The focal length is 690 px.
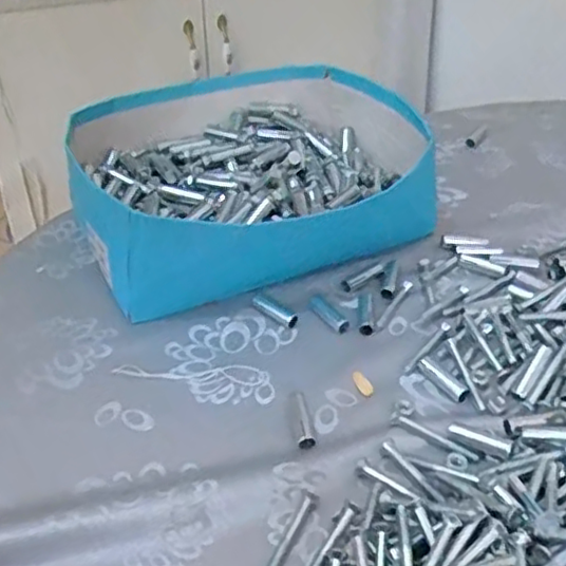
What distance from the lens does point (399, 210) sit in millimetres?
563

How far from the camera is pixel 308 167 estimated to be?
632mm

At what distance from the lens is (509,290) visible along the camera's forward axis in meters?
0.542

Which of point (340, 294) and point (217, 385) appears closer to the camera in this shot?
point (217, 385)

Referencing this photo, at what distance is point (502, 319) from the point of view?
0.514 metres

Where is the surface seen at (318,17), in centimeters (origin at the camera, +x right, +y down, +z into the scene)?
(6.6, -50.0, 129.0)

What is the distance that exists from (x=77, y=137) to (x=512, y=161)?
443 millimetres

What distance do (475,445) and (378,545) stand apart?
0.324ft

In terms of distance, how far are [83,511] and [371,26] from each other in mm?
1153

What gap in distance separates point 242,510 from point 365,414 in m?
0.106

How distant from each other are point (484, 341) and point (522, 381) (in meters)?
0.045

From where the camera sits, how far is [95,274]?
574 millimetres

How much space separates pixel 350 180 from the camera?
2.043ft

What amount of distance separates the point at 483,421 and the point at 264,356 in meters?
0.154

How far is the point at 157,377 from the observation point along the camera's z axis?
482 millimetres

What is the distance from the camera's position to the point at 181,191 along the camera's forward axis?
0.590 meters

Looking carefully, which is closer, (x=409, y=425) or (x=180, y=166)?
(x=409, y=425)

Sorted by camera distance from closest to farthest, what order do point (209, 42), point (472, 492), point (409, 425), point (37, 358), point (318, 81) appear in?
point (472, 492)
point (409, 425)
point (37, 358)
point (318, 81)
point (209, 42)

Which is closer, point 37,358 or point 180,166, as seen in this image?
point 37,358

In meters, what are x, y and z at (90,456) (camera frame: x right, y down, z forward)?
(-0.117, 0.105, 0.424)

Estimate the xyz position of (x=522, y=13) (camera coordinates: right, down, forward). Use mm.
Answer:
(447, -505, 1285)

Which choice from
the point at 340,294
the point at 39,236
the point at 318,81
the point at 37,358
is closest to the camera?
the point at 37,358

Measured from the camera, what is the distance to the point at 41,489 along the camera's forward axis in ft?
1.329
